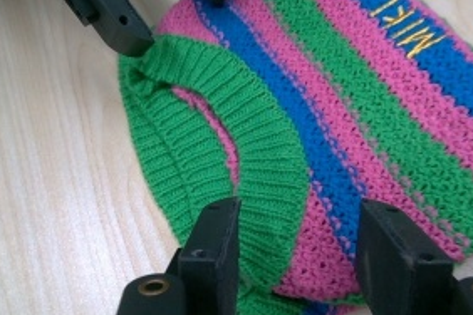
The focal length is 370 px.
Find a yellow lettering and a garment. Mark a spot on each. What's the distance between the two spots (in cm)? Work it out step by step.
Yellow lettering: pixel (421, 36), depth ~ 13.5 cm
Garment: pixel (311, 104), depth ~ 13.2 cm
Difference across the image ~ 5.0 cm
Depth difference = 13.5 - 13.2 = 0.3 cm
Total distance = sqrt(difference across the image**2 + depth difference**2) = sqrt(5.0**2 + 0.3**2) = 5.0 cm
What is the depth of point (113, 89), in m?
0.169
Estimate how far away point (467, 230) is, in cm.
9.4
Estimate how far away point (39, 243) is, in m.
0.138
